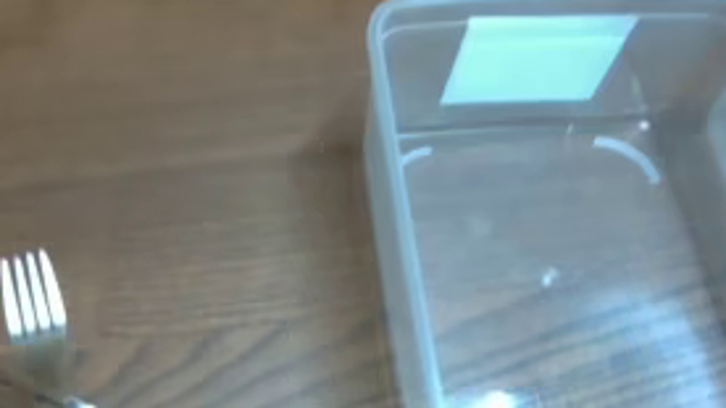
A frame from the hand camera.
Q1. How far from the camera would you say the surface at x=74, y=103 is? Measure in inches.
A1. Approximately 17.3 in.

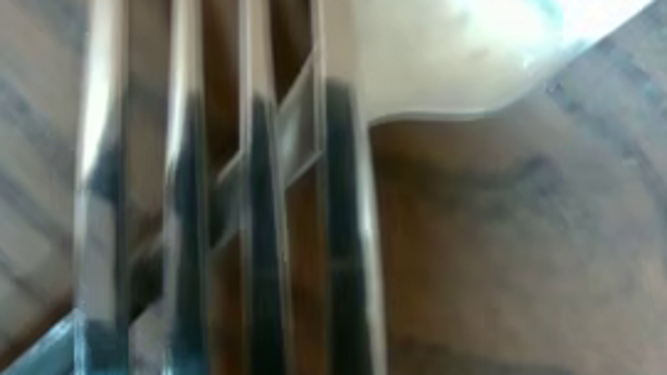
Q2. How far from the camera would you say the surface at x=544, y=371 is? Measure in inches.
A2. Approximately 3.3 in.

